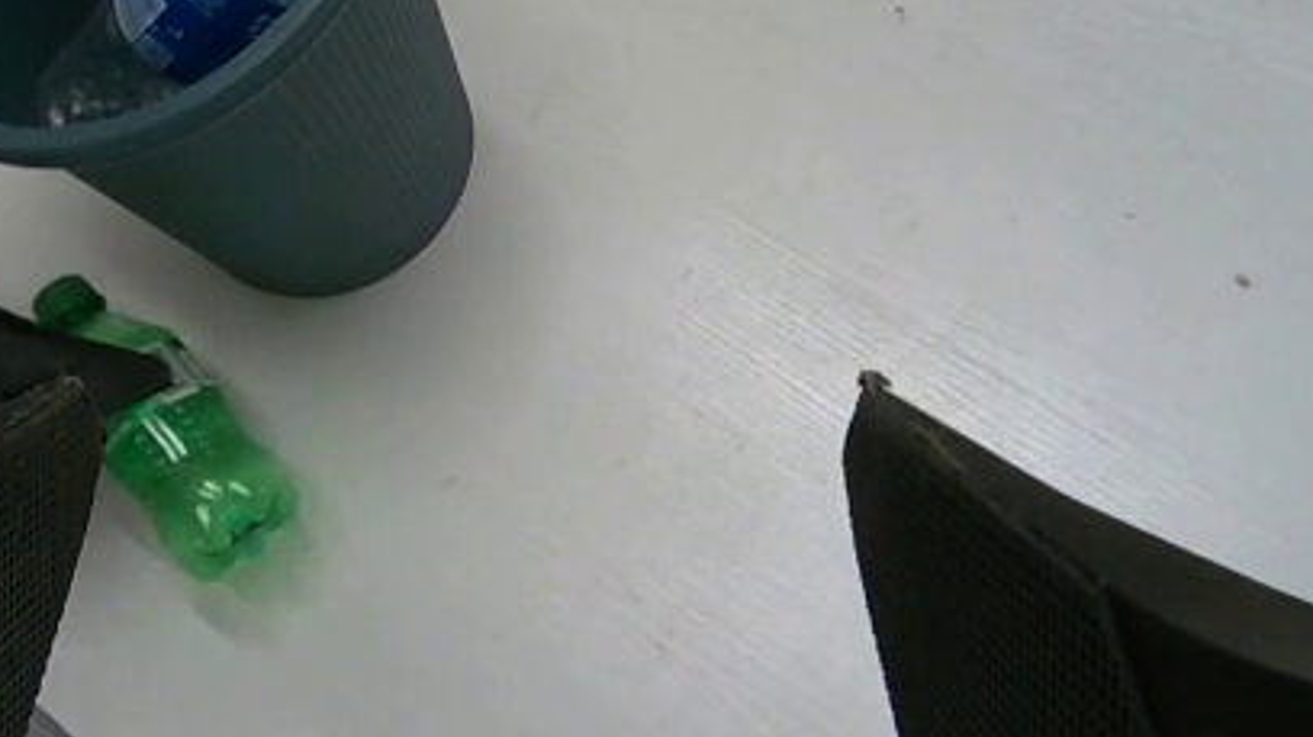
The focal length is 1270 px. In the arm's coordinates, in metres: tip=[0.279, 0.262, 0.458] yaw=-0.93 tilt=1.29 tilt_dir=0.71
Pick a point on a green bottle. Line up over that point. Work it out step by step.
Green bottle: at (214, 490)
Where the gripper would land: (723, 686)
Offset right in the image ~ -0.206 m
Offset up in the image ~ 0.074 m
Image right, in the arm's axes = (cos(yaw), sin(yaw)) = (cos(-0.93), sin(-0.93)) = (0.598, -0.802)
Image up, in the arm's axes = (-sin(yaw), cos(yaw)) = (0.802, 0.598)
Move = offset right * image right + offset up * image up = -0.206 * (0.598, -0.802) + 0.074 * (0.802, 0.598) = (-0.064, 0.209) m
Target = tip + move = (0.279, 0.262) + (-0.064, 0.209) = (0.215, 0.471) m
Length of the move = sqrt((-0.064)**2 + 0.209**2) = 0.219 m
Lined up before the move (within 0.02 m)? 0.219 >= 0.02, so no
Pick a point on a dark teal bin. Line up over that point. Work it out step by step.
Dark teal bin: at (307, 165)
Where the gripper would land: (723, 686)
Offset right in the image ~ -0.146 m
Offset up in the image ~ 0.189 m
Image right, in the arm's axes = (cos(yaw), sin(yaw)) = (cos(-0.93), sin(-0.93)) = (0.598, -0.802)
Image up, in the arm's axes = (-sin(yaw), cos(yaw)) = (0.802, 0.598)
Move = offset right * image right + offset up * image up = -0.146 * (0.598, -0.802) + 0.189 * (0.802, 0.598) = (0.064, 0.230) m
Target = tip + move = (0.279, 0.262) + (0.064, 0.230) = (0.343, 0.492) m
Length of the move = sqrt(0.064**2 + 0.230**2) = 0.239 m
Lined up before the move (within 0.02 m)? 0.239 >= 0.02, so no
